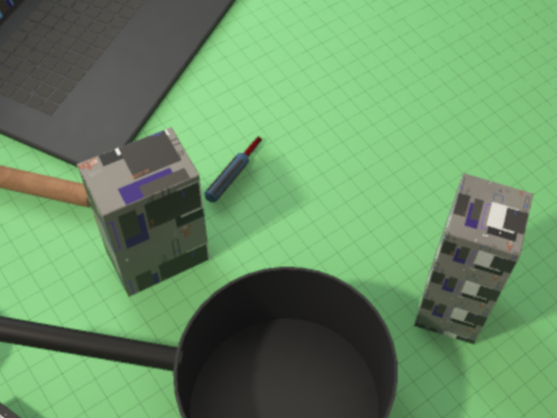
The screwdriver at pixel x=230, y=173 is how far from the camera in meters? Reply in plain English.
The depth is 1.005 m.
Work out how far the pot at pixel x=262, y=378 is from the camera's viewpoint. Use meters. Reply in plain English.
Its depth is about 0.897 m.
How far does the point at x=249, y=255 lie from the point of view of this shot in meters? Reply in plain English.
It's 0.972 m away.
